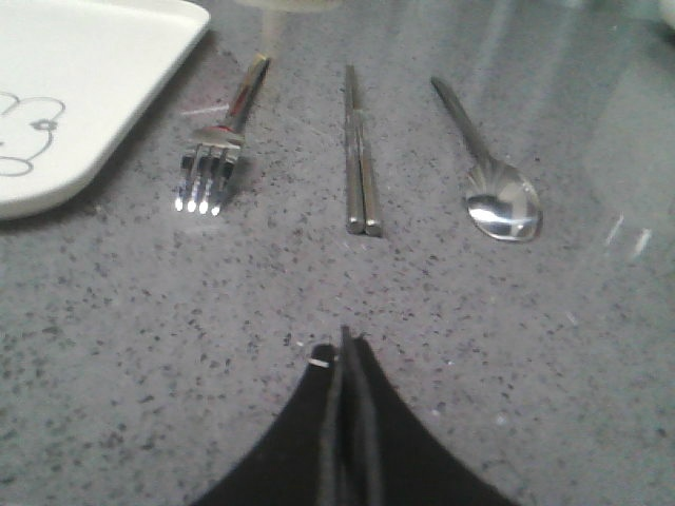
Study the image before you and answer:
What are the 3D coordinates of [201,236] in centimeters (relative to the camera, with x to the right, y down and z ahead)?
(-5.1, -0.2, 20.0)

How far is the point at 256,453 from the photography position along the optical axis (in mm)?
73

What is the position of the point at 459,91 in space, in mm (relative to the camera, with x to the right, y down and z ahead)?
(86, -103, 360)

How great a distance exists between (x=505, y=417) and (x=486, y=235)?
0.09 m

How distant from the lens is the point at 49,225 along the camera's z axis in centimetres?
19.1

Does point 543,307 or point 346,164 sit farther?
point 346,164

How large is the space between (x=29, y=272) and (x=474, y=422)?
149 millimetres

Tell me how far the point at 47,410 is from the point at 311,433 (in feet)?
0.31

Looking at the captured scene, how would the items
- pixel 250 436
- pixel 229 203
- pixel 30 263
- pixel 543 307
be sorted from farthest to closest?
pixel 229 203 > pixel 543 307 > pixel 30 263 > pixel 250 436

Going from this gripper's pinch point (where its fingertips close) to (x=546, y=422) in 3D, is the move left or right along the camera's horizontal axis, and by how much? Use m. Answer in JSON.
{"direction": "right", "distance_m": 0.061}

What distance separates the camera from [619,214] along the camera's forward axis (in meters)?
0.26

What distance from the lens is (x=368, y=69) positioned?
0.37 metres

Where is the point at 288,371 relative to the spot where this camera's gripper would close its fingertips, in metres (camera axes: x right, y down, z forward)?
(-0.017, 0.008, 0.041)

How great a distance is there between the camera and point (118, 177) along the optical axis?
0.22 meters

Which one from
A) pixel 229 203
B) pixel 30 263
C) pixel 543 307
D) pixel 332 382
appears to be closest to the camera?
pixel 332 382

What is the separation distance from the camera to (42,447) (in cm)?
12.9

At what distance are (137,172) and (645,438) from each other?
21.2 centimetres

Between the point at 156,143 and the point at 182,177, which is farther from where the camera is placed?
the point at 156,143

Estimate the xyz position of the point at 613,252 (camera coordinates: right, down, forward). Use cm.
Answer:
(12.5, 0.5, 23.4)

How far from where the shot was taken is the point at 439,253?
0.21 m

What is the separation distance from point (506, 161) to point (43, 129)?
0.23 meters

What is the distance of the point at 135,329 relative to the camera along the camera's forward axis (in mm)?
161

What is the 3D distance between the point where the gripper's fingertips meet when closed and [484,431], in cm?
5.8

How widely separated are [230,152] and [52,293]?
9.1cm

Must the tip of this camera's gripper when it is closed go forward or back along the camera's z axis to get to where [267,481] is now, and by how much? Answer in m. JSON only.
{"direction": "back", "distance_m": 0.051}

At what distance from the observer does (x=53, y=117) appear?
0.814ft

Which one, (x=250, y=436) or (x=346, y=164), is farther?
(x=346, y=164)
